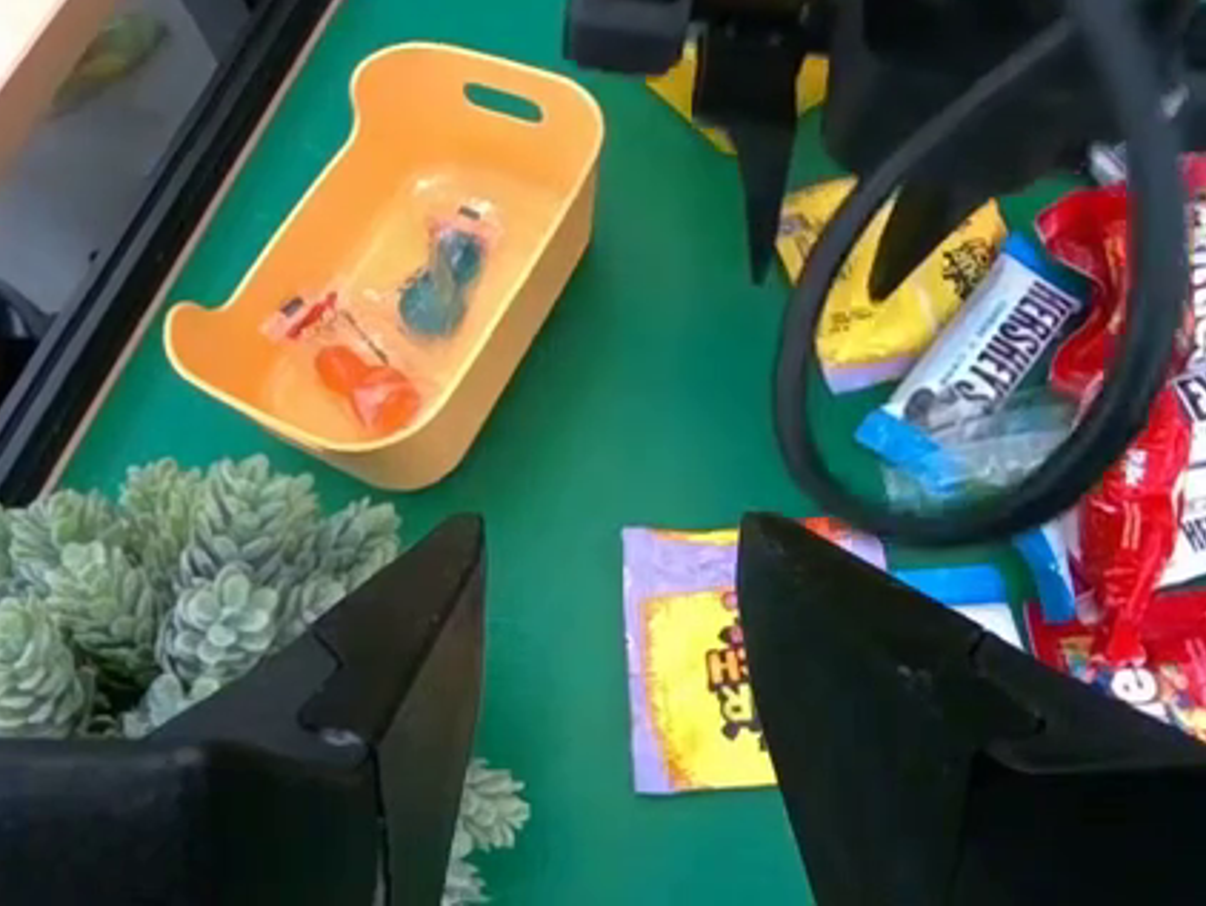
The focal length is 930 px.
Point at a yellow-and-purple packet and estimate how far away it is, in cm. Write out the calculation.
Pixel: (698, 707)
Opposite edges: (682, 533), (705, 787)
Span in the image = √((705 − 682)² + (787 − 533)²) = 255 px
Physical span ≈ 7.6 cm
Depth = focal length × physical span / span in the image = 930 × 7.6 / 255 = 27.7 cm
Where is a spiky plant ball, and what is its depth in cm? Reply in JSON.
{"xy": [144, 590], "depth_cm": 18.3}
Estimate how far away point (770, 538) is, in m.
0.096
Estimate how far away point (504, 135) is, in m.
0.357
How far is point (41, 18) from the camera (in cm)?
45.2
